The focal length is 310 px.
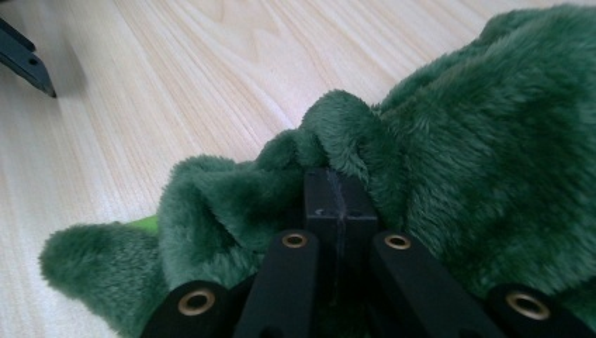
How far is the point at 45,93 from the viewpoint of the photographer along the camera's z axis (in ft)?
0.53

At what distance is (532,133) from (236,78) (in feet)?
0.43

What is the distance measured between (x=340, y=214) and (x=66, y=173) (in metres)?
0.13

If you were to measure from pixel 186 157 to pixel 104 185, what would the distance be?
0.124 feet

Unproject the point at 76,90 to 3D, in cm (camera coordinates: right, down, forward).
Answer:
(-11.8, -4.2, 16.2)

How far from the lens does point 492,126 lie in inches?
3.61

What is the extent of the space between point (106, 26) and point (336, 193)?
18.8 cm

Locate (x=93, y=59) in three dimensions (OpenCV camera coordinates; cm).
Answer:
(-11.6, -6.2, 17.2)

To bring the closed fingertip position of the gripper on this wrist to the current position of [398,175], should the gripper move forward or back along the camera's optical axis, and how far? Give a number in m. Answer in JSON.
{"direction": "back", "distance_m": 0.023}

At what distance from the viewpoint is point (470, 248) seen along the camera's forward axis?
0.267 feet

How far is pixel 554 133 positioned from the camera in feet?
0.27

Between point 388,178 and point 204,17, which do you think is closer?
point 388,178

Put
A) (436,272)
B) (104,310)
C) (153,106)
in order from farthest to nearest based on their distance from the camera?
(153,106)
(104,310)
(436,272)

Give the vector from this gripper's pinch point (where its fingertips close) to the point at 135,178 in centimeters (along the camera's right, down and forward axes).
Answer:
(-8.2, -0.2, 2.5)

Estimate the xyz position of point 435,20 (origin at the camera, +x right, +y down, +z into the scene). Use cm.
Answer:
(8.2, -8.8, 18.1)

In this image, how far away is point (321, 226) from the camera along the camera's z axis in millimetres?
74

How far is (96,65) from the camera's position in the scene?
170 millimetres

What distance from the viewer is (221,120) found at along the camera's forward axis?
5.94 inches

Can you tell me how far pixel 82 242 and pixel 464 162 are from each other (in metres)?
0.14

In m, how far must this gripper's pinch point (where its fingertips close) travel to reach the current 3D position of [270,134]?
0.05

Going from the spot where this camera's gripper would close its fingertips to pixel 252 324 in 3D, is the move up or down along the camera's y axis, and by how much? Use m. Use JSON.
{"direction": "down", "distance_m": 0.018}

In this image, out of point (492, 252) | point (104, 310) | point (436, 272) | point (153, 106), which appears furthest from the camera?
point (153, 106)

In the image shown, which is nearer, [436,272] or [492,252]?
[436,272]

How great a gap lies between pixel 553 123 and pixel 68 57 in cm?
22.7

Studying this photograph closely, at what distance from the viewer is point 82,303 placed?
0.357 ft

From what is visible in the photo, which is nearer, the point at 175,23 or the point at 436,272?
the point at 436,272

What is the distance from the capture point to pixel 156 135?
148 mm
